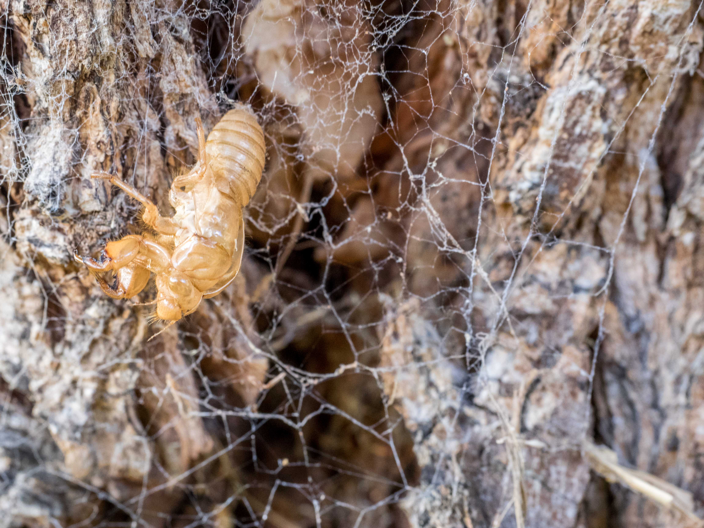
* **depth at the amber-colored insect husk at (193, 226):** 5.3 cm
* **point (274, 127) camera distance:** 6.1 cm
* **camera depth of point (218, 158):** 5.3 cm
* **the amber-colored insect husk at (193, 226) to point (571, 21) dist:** 5.1 cm
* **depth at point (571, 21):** 5.4 cm
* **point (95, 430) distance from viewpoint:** 6.8 cm
